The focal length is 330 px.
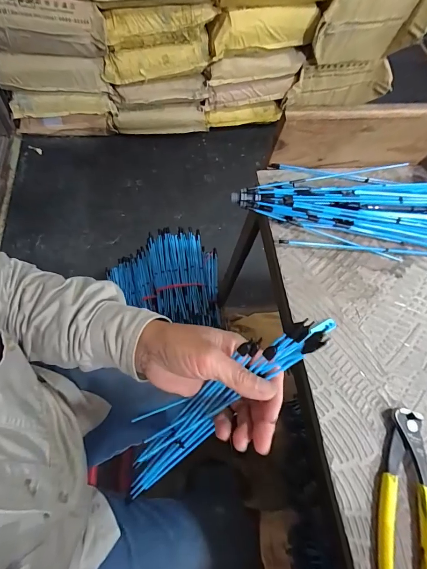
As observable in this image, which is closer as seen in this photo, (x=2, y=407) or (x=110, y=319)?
(x=2, y=407)

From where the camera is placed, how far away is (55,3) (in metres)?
0.90

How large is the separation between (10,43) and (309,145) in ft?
3.79

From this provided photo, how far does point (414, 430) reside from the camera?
1.179ft

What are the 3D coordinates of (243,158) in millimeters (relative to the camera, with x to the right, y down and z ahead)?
(128, -568, 1411)

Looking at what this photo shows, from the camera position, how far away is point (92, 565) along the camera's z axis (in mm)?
428

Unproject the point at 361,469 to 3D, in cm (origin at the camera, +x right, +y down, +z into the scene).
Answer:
(13.9, 17.4, 35.3)

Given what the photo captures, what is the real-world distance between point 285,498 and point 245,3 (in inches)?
57.22

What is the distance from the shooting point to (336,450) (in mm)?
356

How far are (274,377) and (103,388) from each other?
13.07 inches

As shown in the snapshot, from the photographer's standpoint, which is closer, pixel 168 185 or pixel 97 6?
pixel 97 6

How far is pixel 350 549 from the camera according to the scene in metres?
0.33

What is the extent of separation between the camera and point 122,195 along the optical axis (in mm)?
1316

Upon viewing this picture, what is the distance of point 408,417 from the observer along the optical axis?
14.35 inches

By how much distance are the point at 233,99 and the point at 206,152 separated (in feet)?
0.81

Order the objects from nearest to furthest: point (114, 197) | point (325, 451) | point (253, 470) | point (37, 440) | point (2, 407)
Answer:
point (2, 407)
point (37, 440)
point (325, 451)
point (253, 470)
point (114, 197)

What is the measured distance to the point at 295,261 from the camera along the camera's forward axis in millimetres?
427

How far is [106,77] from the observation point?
1.18m

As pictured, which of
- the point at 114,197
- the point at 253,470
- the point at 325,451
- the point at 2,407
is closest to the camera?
the point at 2,407

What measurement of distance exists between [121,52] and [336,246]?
112.8 centimetres

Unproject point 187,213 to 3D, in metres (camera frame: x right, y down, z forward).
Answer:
(-0.113, -0.299, 1.304)

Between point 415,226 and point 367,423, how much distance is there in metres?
0.25

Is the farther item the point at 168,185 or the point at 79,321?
the point at 168,185
